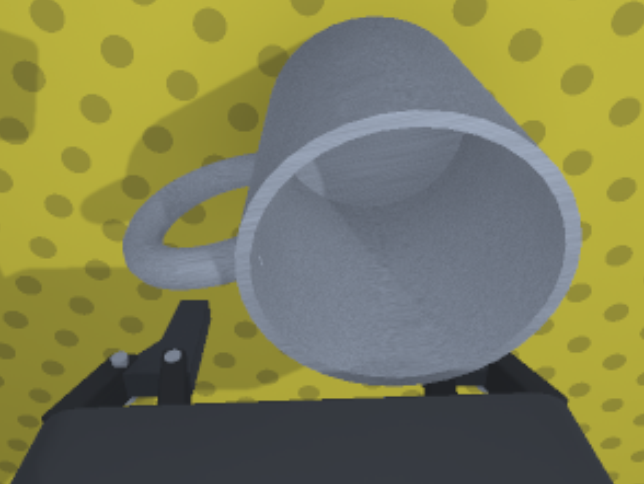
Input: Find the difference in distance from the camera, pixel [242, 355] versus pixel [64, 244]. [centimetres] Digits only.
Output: 3.7
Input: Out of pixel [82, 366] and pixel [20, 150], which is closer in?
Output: pixel [20, 150]
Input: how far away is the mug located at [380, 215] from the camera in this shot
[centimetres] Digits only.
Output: 17.6
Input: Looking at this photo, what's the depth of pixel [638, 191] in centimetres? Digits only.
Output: 18.3
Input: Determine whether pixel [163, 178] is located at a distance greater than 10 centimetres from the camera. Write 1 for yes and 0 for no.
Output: 1
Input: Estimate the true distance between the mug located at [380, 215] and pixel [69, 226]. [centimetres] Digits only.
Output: 11.7
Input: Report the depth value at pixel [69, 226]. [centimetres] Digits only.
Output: 19.0
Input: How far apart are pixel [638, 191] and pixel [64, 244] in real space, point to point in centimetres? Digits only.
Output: 21.6
